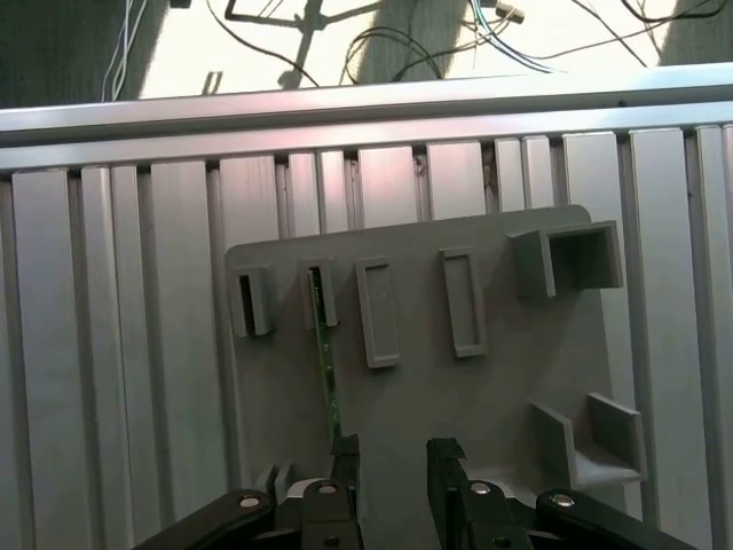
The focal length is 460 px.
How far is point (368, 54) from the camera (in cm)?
109.9
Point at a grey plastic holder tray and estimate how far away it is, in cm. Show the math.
Pixel: (466, 331)
Endpoints: (243, 407), (608, 363)
Size in pixels = sqrt((608 - 243)^2 + (407 - 363)^2) = 368 px
Real size ≈ 20.5 cm
Depth = focal length * real size / size in pixels = 460 * 20.5 / 368 = 25.6 cm
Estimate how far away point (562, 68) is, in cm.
110.1
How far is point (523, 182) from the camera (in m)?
0.262
